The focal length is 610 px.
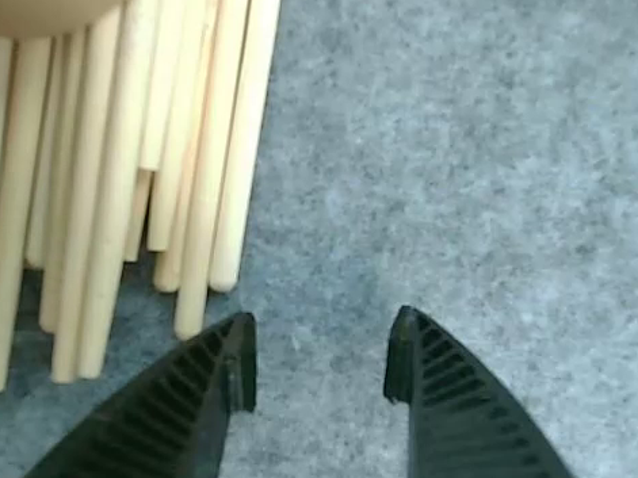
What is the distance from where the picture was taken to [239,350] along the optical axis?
110mm

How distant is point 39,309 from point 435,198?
8.1 cm

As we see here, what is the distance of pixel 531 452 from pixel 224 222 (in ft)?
0.214

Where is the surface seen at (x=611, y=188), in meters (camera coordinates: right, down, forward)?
(0.061, -0.011, 0.130)

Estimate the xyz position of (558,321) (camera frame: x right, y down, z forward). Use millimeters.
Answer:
(51, 17, 132)

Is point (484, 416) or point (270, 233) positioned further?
point (270, 233)

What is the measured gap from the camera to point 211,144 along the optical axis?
115 millimetres

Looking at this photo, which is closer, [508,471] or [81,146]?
[508,471]

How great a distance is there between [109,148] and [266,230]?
34mm

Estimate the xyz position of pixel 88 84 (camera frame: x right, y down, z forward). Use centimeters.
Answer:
(-4.2, -2.8, 10.8)

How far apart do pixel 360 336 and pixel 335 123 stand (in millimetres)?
44

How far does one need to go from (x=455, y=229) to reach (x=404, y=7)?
4.6 centimetres

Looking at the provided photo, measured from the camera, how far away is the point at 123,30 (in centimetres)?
10.7

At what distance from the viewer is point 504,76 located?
0.412 feet

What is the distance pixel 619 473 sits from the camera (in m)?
0.137

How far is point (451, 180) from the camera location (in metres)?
0.127

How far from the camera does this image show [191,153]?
0.381ft

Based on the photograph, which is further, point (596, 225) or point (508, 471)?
point (596, 225)

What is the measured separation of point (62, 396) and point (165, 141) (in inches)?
2.20

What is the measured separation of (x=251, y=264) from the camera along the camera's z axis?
124 mm

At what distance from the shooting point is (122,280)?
0.122 m
